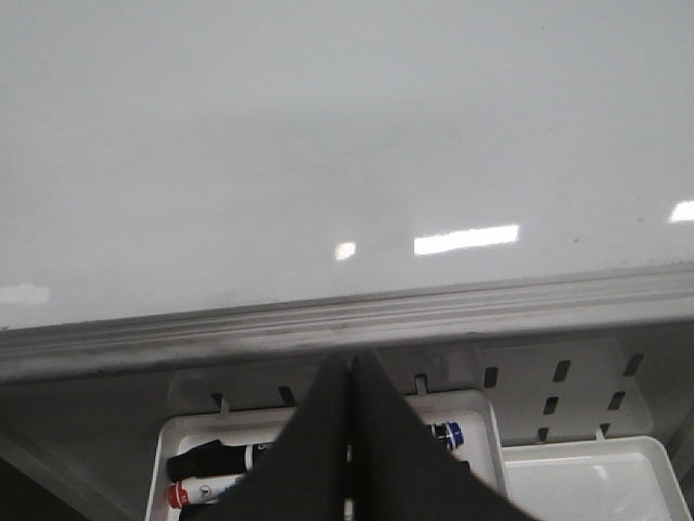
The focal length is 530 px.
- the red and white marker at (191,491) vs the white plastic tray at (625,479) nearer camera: the red and white marker
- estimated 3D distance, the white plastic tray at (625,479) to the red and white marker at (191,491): 0.28 m
